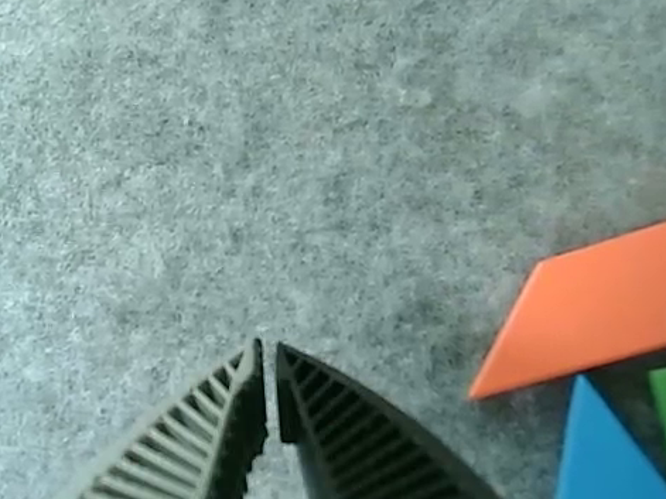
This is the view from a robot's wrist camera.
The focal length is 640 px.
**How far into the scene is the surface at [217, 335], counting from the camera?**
17.4 cm

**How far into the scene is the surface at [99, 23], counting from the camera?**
21.6 cm

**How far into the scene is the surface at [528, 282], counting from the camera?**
14.2 cm

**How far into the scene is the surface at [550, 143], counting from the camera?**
16.0 cm

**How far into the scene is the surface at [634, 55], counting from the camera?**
16.0 cm

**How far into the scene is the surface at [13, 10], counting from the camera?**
23.1 cm

